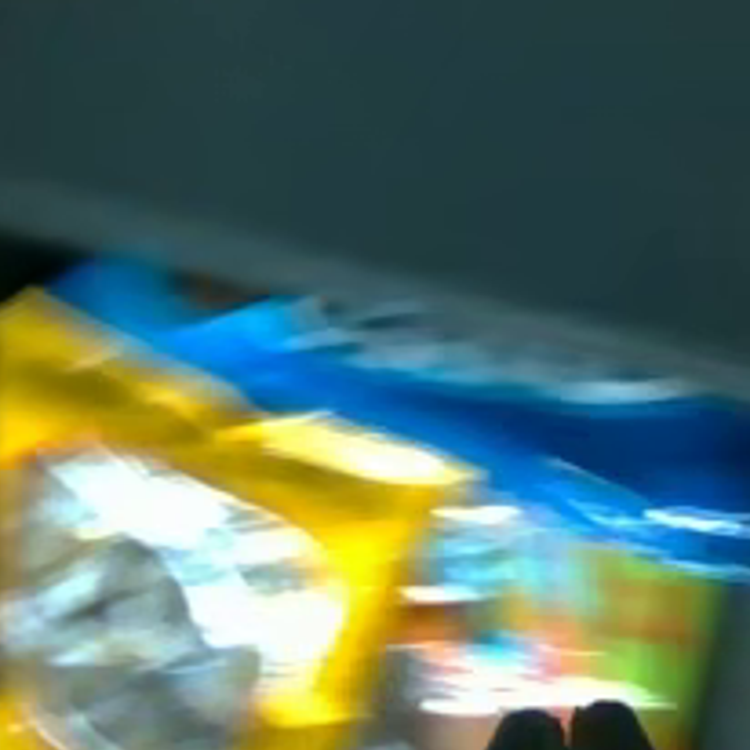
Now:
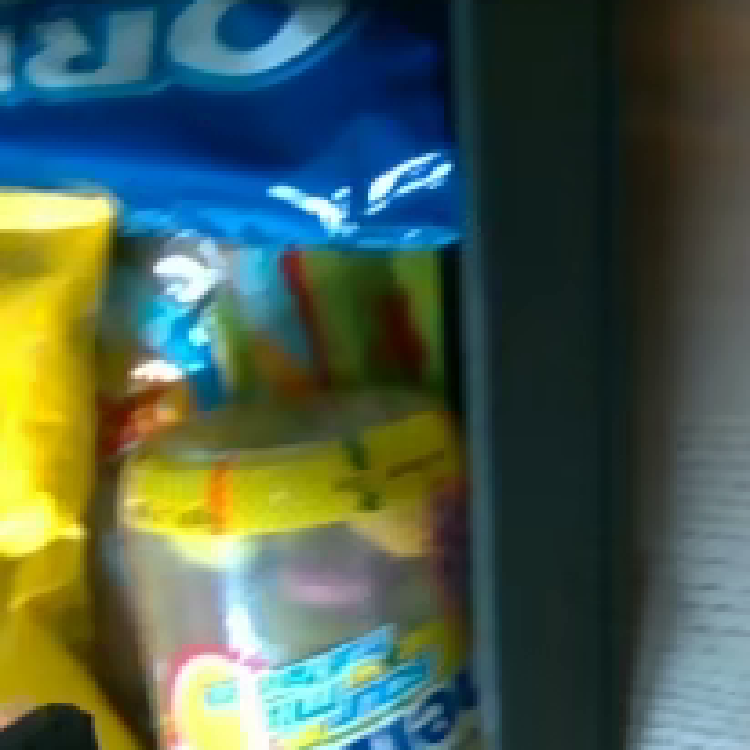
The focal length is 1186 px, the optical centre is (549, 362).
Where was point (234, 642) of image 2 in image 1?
out of view
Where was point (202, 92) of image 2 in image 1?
[556, 410]
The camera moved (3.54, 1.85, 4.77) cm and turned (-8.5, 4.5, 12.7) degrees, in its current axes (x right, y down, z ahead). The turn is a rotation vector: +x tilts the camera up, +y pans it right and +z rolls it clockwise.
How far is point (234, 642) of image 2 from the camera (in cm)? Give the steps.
Match in image 1: out of view, so can't triangulate
Depth by eye ≈ 18.2 cm
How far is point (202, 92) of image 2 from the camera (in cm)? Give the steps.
Match in image 1: (556, 410)
Lens distortion: small
Without the rotation = (556, 410) rotated by (8.5, -4.5, -12.7) degrees = (454, 242)
Parallax in x = 454 − 202 = 252 px
Pixels from centre = 454 − 549 = -95 px
Depth = (focal length × move right − pixels from centre × move ahead) / parallax = (1186 × 3.54 − (-95) × 4.77) / 252 = (4198.44 − (-453.15)) / 252 = 4651.59 / 252 = 18.5 cm
